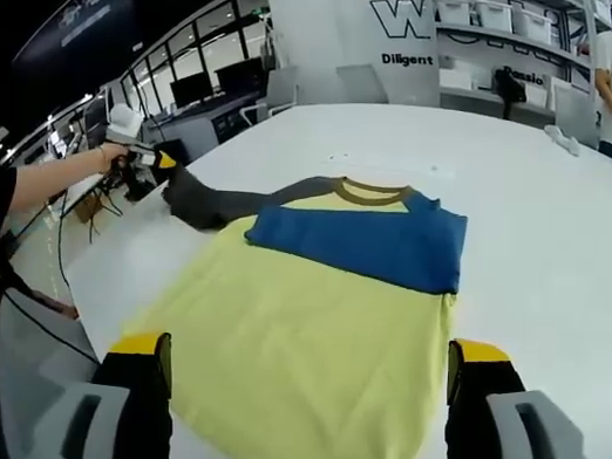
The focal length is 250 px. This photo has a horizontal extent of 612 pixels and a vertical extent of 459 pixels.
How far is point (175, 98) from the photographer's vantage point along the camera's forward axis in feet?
7.225

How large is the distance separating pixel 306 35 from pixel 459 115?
2.081 m

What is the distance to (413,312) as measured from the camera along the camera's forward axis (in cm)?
22.6

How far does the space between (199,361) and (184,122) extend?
2472mm

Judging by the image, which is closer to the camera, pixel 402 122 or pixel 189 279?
pixel 189 279

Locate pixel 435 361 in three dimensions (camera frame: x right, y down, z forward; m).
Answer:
(0.117, 0.119, 0.178)

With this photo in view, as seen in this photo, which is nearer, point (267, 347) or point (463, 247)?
point (267, 347)

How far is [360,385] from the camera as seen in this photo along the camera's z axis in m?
0.180

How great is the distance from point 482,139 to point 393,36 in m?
2.141

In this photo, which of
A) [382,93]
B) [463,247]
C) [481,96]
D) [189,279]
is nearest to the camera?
[463,247]

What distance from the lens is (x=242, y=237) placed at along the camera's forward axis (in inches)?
14.65

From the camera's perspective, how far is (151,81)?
3.975 meters

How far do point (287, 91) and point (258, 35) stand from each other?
1.844 meters

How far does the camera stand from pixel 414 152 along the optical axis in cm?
50.5

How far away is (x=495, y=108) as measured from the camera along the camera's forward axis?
148.2cm

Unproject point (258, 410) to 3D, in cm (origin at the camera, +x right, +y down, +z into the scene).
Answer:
(-4.2, 16.2, 17.4)

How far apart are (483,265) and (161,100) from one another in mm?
5950

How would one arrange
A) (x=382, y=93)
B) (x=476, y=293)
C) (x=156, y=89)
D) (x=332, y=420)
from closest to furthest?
(x=332, y=420), (x=476, y=293), (x=382, y=93), (x=156, y=89)

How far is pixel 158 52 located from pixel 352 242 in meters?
5.742

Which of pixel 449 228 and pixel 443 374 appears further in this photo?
pixel 449 228

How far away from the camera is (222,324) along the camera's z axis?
25.4cm

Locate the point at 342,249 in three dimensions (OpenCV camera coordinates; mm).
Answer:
(47, 26, 311)

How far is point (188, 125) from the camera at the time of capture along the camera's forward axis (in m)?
2.086
